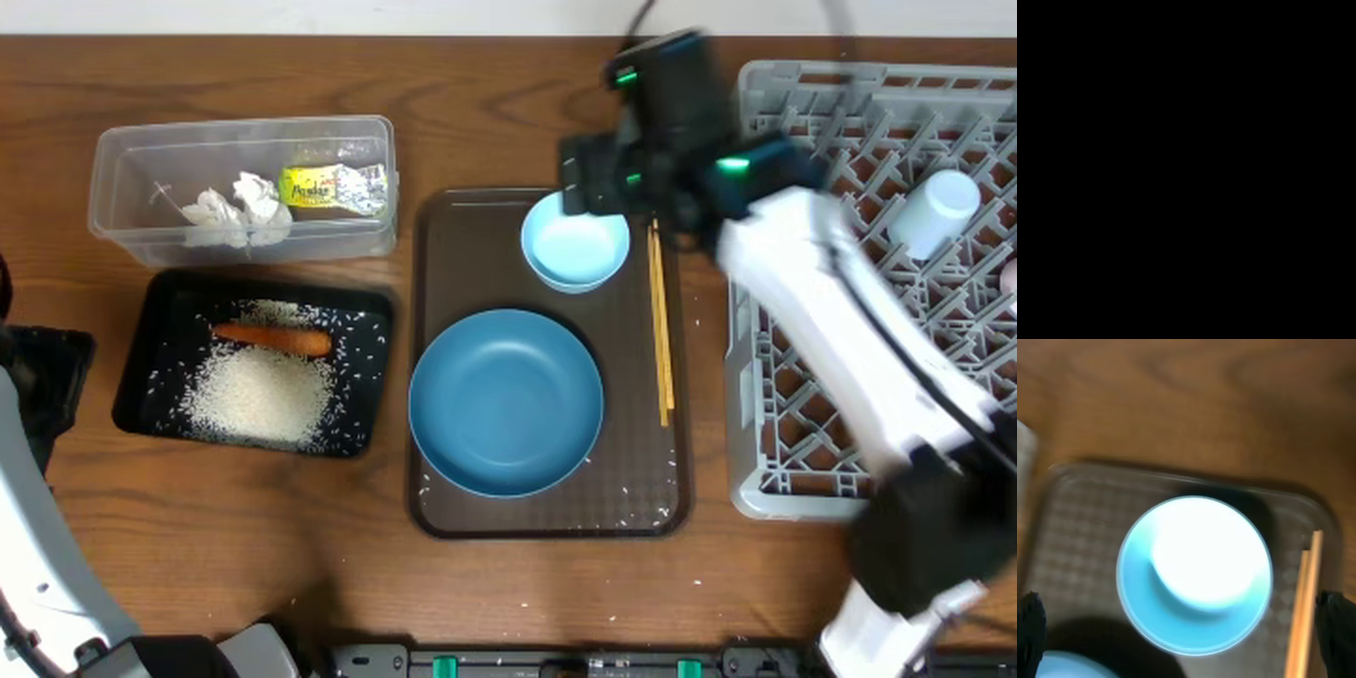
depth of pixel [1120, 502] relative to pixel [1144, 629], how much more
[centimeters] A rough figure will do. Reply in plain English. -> Roughly 7 cm farther from the camera.
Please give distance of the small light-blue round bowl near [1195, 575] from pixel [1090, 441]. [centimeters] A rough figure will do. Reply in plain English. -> My estimate is 18 cm.
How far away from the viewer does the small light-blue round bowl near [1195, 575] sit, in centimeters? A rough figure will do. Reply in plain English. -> It's 28 cm away.
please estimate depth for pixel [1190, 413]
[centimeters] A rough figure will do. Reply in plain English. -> 32 cm from the camera.
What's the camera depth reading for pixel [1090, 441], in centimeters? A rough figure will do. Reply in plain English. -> It's roughly 33 cm from the lens.
